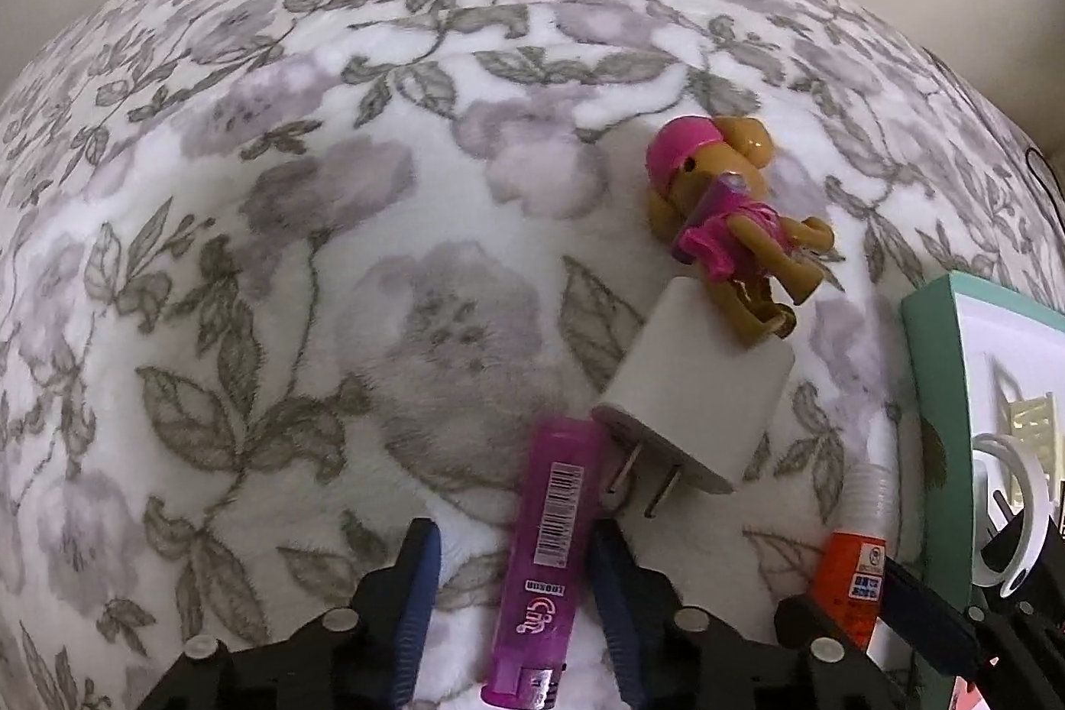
[request] Tell me the width of the purple tube near [560, 489] in the real world. Roughly is fine.
[reply] About 0.02 metres.
[request] For this image, determine the depth of the orange glue bottle. Roughly is fine.
[reply] About 0.11 metres.
[request] Work out how far the floral blanket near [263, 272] is from the camera's viewpoint. Roughly is fine.
[reply] About 0.14 metres.
